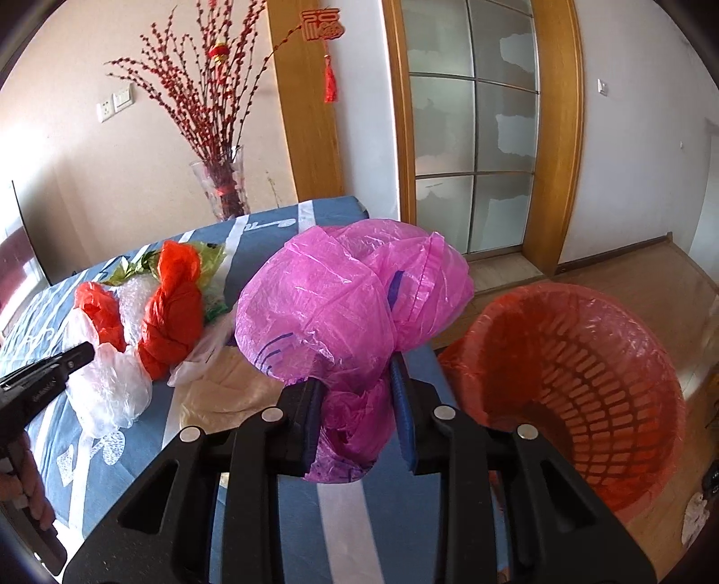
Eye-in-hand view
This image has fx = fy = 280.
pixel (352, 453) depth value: 9.6 centimeters.
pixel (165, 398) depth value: 19.5 centimeters.
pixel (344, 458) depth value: 9.5 centimeters.
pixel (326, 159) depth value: 81.8 centimeters.
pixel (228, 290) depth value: 31.6 centimeters.
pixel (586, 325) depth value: 26.7 centimeters.
